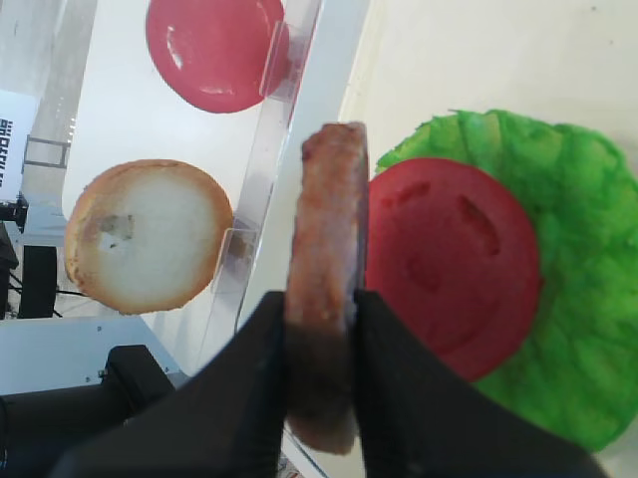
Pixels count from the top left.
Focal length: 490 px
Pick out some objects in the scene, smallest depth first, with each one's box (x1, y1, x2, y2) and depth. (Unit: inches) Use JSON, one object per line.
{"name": "green lettuce leaf", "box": [377, 111, 638, 451], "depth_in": 5.5}
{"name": "red tomato slice", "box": [366, 158, 540, 380], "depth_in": 6.5}
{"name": "red tomato slice", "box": [147, 0, 284, 113], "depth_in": 10.2}
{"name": "clear plastic holder", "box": [197, 0, 320, 366], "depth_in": 10.5}
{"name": "bread bun", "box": [65, 159, 232, 314], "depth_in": 10.9}

